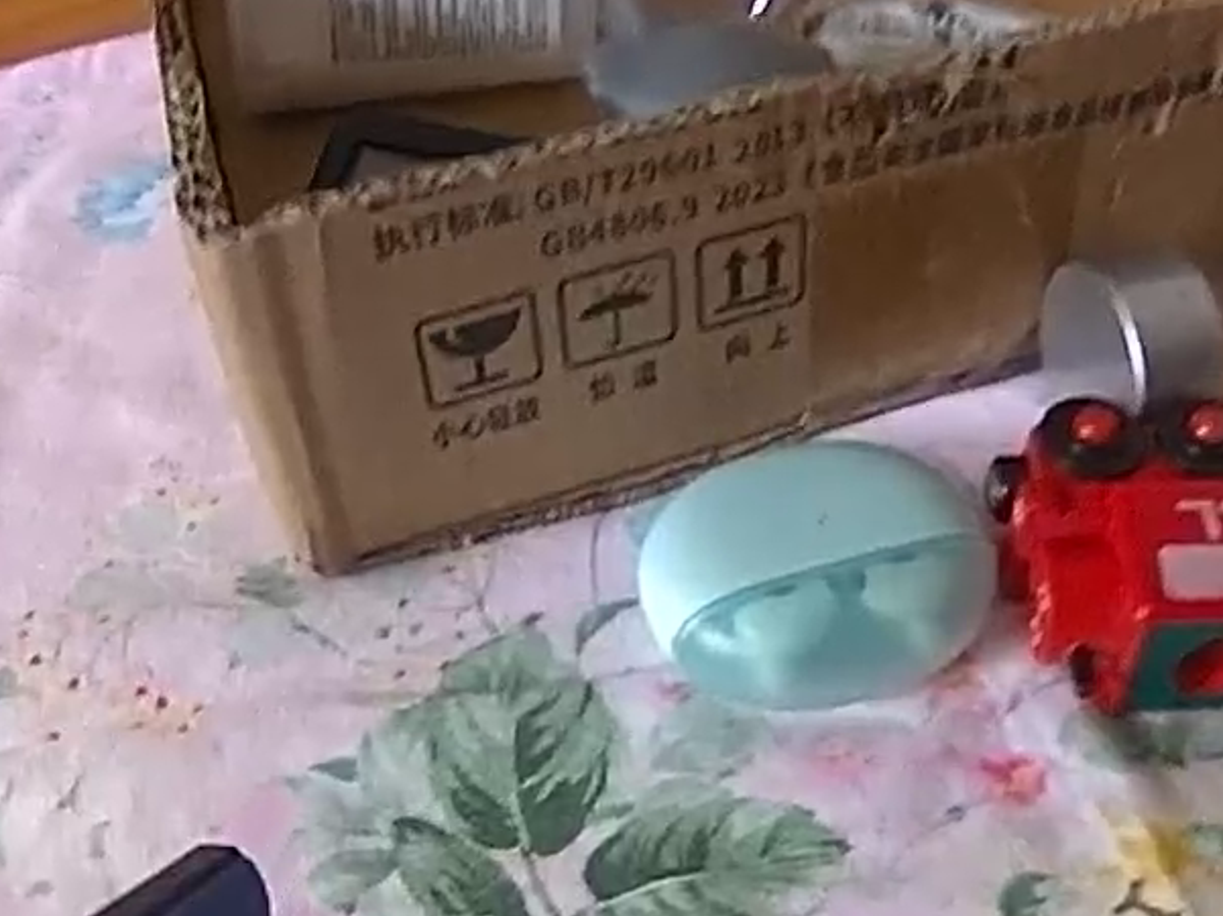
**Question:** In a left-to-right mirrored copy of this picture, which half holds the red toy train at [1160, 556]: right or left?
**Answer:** left

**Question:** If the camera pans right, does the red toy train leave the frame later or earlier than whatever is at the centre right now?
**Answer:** later

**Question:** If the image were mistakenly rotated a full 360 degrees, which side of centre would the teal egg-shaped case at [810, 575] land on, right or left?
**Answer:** right

